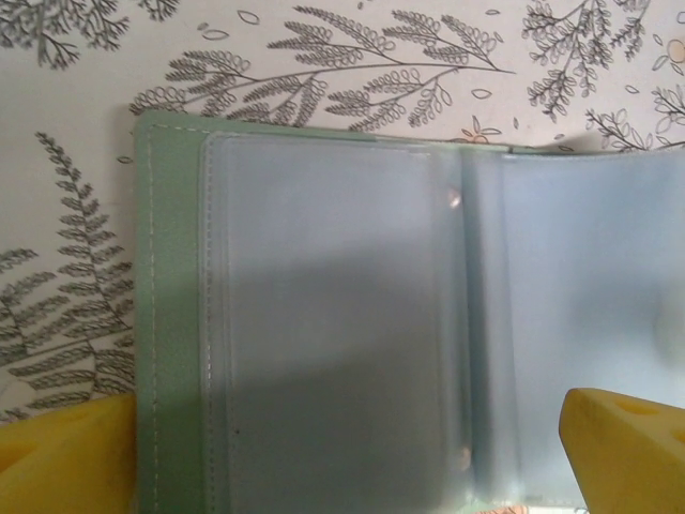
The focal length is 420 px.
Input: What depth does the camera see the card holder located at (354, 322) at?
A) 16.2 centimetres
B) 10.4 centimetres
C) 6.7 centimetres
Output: B
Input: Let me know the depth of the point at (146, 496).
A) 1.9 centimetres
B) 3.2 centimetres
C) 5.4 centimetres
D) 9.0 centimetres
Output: D
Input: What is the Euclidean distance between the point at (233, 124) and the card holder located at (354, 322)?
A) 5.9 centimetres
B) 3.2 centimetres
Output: A
